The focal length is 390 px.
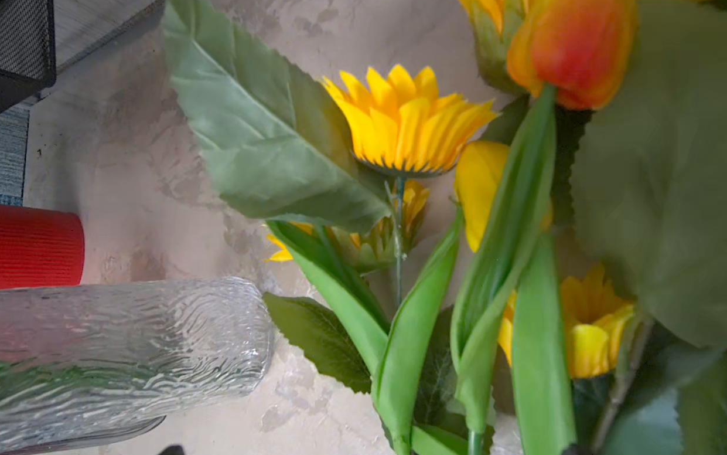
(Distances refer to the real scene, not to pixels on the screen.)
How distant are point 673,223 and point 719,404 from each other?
6.5cm

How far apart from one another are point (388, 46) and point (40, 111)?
2.053 ft

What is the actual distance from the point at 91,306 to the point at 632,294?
246mm

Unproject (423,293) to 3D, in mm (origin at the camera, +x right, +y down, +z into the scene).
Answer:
(26, 27, 167)

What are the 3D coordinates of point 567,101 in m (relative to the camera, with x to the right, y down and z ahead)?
(0.063, -0.036, 0.121)

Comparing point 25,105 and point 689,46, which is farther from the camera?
point 25,105

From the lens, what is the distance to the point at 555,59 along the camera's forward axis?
0.370 ft

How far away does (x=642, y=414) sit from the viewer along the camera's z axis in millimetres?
120

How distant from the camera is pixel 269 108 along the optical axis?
15.1cm

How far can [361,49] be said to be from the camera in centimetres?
26.4

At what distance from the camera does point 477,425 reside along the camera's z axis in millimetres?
148

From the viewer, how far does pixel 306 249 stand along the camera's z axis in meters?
0.180

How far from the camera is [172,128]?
0.392 meters

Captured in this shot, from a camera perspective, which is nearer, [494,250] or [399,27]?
[494,250]

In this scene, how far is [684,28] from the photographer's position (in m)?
0.095

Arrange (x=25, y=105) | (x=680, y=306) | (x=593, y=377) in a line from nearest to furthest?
(x=680, y=306) → (x=593, y=377) → (x=25, y=105)

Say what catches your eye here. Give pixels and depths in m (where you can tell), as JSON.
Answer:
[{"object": "clear glass vase", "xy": [30, 356]}, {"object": "orange-yellow tulip", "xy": [578, 16], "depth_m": 0.108}, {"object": "sunflower", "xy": [408, 119], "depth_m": 0.145}]
